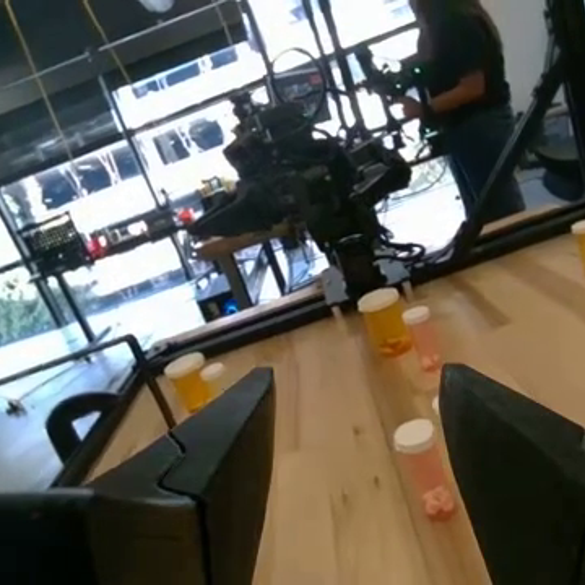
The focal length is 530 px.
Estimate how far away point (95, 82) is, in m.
3.692
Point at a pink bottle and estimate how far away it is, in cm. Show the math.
Pixel: (416, 433)
Endpoints: (410, 421), (436, 518)
Span in the image = sqrt((436 - 410)**2 + (518 - 421)**2) = 100 px
True span ~ 6.7 cm
Depth = focal length * true span / span in the image = 530 * 6.7 / 100 = 35.5 cm
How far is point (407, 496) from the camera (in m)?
0.370
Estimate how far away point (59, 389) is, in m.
3.581
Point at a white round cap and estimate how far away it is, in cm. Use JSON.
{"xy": [376, 301], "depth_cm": 57.4}
